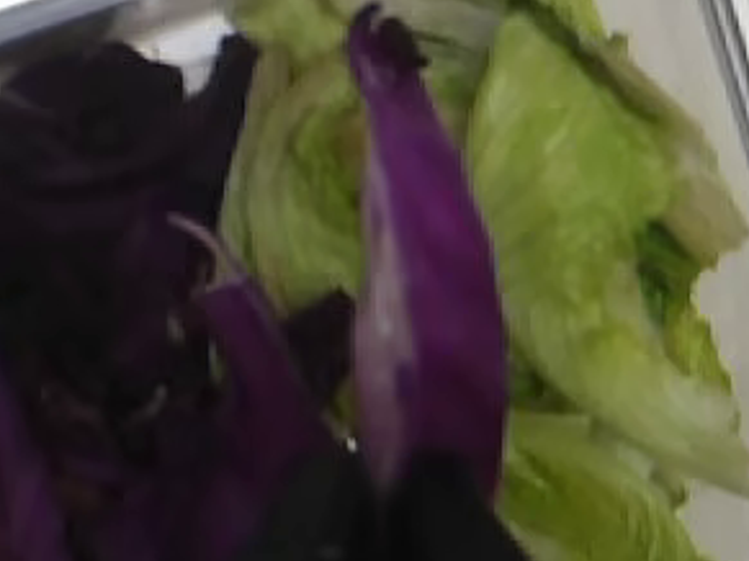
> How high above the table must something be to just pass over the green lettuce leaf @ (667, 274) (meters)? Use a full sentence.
The top of the green lettuce leaf @ (667, 274) is 0.030 metres above the table.
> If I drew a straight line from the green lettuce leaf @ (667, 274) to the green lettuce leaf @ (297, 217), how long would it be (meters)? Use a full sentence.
The direct distance between the green lettuce leaf @ (667, 274) and the green lettuce leaf @ (297, 217) works out to 0.068 metres.
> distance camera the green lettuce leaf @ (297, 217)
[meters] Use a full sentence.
The camera sees the green lettuce leaf @ (297, 217) at a depth of 0.223 metres.
